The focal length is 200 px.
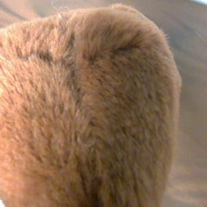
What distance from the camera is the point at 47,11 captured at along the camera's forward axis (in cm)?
33.8

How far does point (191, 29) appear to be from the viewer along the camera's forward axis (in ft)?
1.191

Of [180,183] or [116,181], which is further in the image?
[180,183]

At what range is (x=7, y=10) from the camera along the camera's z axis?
13.02 inches

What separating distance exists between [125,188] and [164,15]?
36.5 cm

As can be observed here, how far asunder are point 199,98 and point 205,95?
0.011 metres

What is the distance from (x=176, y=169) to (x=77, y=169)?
310 mm

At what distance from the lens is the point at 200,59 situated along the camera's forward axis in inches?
14.12

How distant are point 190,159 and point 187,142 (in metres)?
0.028

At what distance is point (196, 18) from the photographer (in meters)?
0.367

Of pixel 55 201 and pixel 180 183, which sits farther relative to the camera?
pixel 180 183

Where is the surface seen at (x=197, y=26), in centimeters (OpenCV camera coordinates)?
(16.9, -14.0, 36.5)

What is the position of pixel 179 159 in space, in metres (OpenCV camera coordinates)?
(0.124, 0.091, 0.334)

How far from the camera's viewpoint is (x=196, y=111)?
347 millimetres

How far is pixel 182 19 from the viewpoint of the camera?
1.193 ft

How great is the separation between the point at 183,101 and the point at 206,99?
4.1cm

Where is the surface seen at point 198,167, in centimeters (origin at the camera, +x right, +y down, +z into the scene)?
(15.4, 10.5, 33.6)

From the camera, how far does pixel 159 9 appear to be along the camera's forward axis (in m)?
0.361

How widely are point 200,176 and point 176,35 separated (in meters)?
0.243

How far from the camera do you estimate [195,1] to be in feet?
1.214
